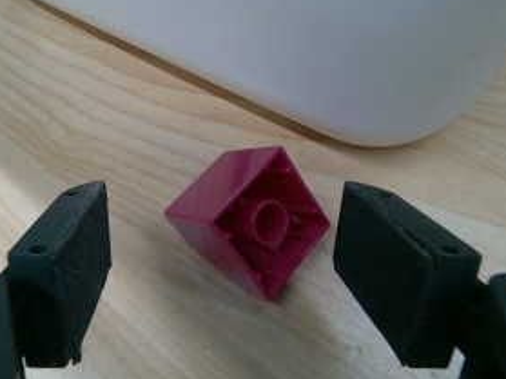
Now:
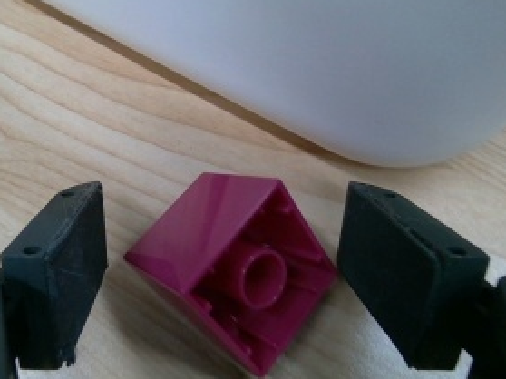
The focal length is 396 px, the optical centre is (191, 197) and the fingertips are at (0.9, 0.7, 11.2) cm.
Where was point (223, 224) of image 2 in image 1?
[237, 180]
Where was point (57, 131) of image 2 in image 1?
[108, 127]
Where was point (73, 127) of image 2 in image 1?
[121, 124]
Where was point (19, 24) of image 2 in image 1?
[76, 46]
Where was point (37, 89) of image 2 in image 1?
[91, 96]
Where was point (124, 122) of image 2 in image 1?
[161, 119]
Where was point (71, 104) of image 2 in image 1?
[119, 106]
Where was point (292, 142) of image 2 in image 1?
[298, 131]
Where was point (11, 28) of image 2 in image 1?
[70, 49]
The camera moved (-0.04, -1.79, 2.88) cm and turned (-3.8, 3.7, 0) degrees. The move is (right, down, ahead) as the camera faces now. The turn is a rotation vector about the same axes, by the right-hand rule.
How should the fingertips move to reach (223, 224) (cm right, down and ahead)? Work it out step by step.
Match in image 1: (237, 180)
Lens distortion: small
Corrected for the turn = (237, 180) rotated by (3.8, -3.7, 0) degrees = (211, 154)
Parallax in y = 154 - 224 = -70 px
Pixels from centre = 154 - 197 = -43 px
Depth = (focal length · move down - pixels from centre · move ahead) / parallax = (396 · (-1.79) - (-43) · 2.88) / (-70) = (-708.84 - (-123.84)) / (-70) = -585 / (-70) = 8.4 cm
Right of the camera = (x - centre x) · depth / focal length = (223 - 191) · 8.4 / 396 = 0.7 cm
Down from the camera = (y - centre y) · depth / focal length = (224 - 197) · 8.4 / 396 = 0.6 cm
Offset = (right, down, depth) - fingertips = (0.7, 0.6, 8.4) - (0.9, 0.7, 11.2) = (-0.2, -0.1, -2.8) cm
Between the fingers? maybe
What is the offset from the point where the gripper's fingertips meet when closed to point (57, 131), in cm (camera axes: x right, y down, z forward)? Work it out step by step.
Match in image 1: (108, 127)
Lens distortion: small
Corrected for the turn = (108, 127) rotated by (3.8, -3.7, 0) degrees = (79, 98)
Parallax in y = 98 - 131 = -33 px
Pixels from centre = 98 - 197 = -99 px
Depth = (focal length · move down - pixels from centre · move ahead) / parallax = (396 · (-1.79) - (-99) · 2.88) / (-33) = (-708.84 - (-285.12)) / (-33) = -423.72 / (-33) = 12.8 cm
Right of the camera = (x - centre x) · depth / focal length = (57 - 191) · 12.8 / 396 = -4.3 cm
Down from the camera = (y - centre y) · depth / focal length = (131 - 197) · 12.8 / 396 = -2.1 cm
Offset = (right, down, depth) - fingertips = (-4.3, -2.1, 12.8) - (0.9, 0.7, 11.2) = (-5.2, -2.8, 1.6) cm
Between the fingers? no
